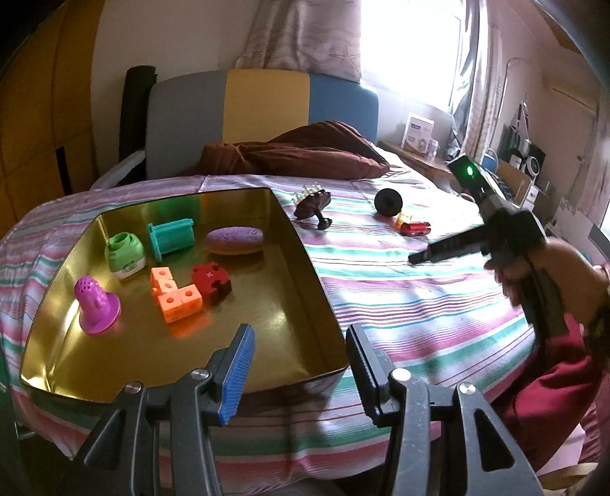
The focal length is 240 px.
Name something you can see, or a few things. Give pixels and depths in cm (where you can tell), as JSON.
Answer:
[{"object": "brown pillow", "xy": [297, 152], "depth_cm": 51.7}, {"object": "gold tray", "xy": [313, 275], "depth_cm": 19.1}, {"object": "striped cloth", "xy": [419, 298], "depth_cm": 26.0}, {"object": "pink stamp", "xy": [95, 307]}, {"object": "black disc", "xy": [388, 202], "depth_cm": 42.2}, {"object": "red block", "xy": [415, 227], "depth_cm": 38.2}]

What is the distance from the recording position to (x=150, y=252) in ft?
0.87

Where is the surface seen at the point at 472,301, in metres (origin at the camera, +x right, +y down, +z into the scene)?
(0.245, 0.050, 0.266)

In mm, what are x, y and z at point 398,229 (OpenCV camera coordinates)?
(179, -67, 399)

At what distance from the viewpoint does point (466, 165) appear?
0.18 metres

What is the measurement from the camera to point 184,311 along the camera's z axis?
0.19 m

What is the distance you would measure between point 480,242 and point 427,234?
25.0cm

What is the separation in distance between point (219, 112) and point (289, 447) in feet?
3.58

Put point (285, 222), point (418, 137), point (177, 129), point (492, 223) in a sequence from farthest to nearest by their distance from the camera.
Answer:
1. point (418, 137)
2. point (177, 129)
3. point (285, 222)
4. point (492, 223)

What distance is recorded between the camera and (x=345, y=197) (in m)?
0.47

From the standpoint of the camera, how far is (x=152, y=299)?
0.21 metres

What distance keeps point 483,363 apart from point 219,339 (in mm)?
282

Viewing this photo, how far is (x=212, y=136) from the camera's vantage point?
85.0cm

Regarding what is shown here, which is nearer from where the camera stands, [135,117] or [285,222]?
[285,222]

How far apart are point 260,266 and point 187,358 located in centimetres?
13.3

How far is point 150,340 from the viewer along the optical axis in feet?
0.57

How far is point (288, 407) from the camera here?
0.16m
